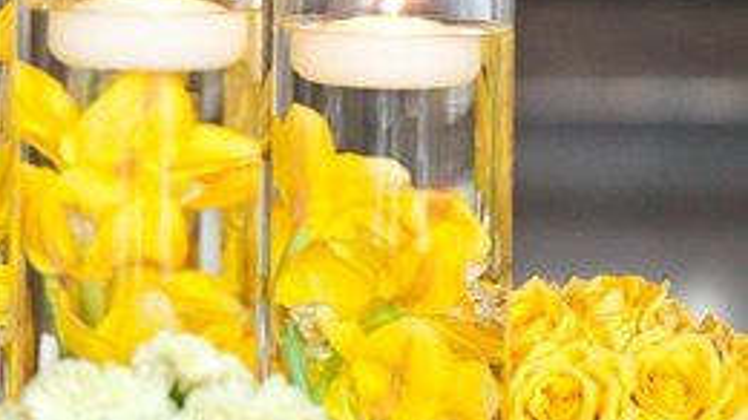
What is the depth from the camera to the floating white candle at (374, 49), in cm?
236.6
